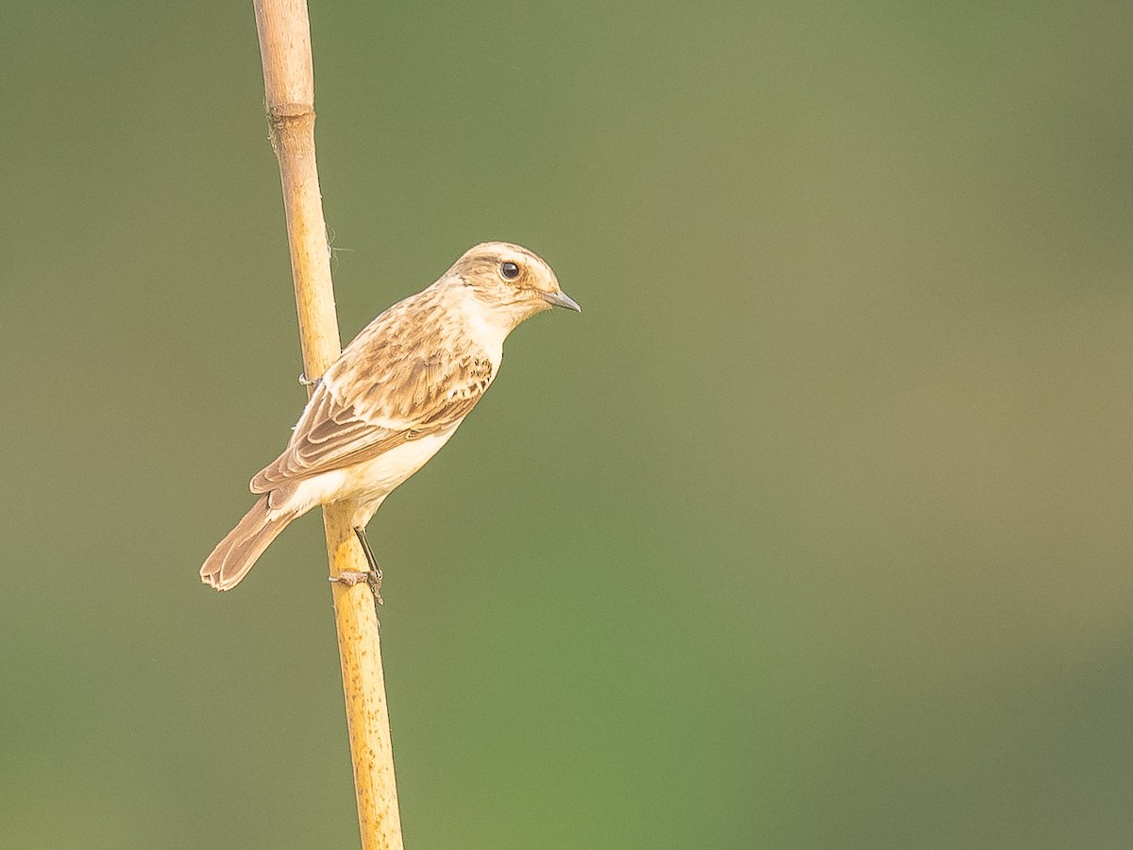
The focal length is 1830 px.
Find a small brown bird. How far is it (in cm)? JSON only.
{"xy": [391, 399], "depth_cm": 45.6}
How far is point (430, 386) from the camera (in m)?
0.467
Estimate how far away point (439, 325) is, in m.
0.475
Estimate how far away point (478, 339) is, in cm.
47.1
